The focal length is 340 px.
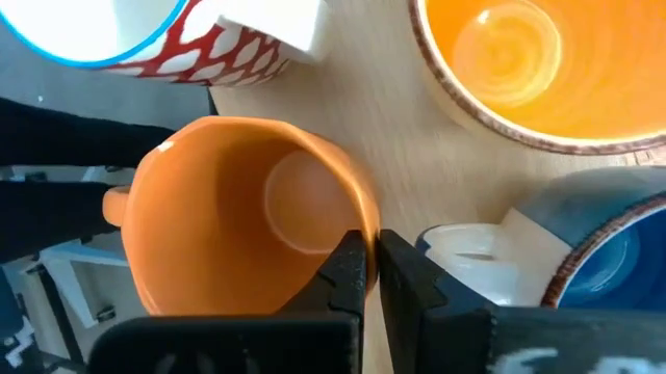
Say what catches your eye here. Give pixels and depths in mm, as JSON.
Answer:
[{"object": "orange-glazed speckled mug", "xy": [541, 62], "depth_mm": 159}, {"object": "blue mug", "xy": [597, 244], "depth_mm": 81}, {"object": "red-patterned white mug", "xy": [178, 42], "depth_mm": 100}, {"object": "plain orange ceramic mug", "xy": [245, 212], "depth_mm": 156}]

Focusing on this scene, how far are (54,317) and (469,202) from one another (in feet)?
6.008

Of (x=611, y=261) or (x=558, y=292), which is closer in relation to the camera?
(x=558, y=292)

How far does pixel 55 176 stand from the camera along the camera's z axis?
3.539 ft

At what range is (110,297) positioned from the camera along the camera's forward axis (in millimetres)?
1318

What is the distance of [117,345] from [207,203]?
0.343ft

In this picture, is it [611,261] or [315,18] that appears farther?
[611,261]

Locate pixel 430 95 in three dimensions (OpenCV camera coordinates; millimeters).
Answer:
(48, -49, 180)

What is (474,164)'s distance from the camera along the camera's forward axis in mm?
181

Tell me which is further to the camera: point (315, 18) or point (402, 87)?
point (402, 87)

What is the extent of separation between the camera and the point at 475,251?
13.3 cm

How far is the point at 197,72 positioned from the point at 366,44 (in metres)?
0.096

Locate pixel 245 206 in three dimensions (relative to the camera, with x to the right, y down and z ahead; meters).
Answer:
(-0.044, 0.009, 0.156)

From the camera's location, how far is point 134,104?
114.5cm

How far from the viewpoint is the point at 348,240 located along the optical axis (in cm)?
9.6

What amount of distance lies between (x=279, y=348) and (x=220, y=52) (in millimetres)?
111

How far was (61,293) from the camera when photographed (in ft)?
4.564

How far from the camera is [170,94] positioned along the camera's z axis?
1.111 m
